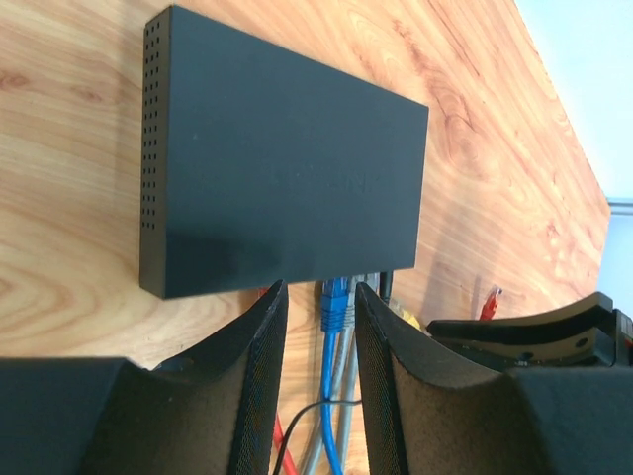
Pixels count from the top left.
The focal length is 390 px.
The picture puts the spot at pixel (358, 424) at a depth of 26.4 cm.
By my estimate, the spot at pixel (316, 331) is 22.4 cm from the camera.
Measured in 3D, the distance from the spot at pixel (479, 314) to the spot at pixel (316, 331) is 22.7 cm.
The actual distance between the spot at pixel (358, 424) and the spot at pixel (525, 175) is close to 32.6 cm.
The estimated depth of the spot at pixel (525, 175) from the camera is 42.7 cm.
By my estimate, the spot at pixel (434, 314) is 32.0 cm from the camera.
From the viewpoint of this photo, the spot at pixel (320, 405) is 22.0 cm away.
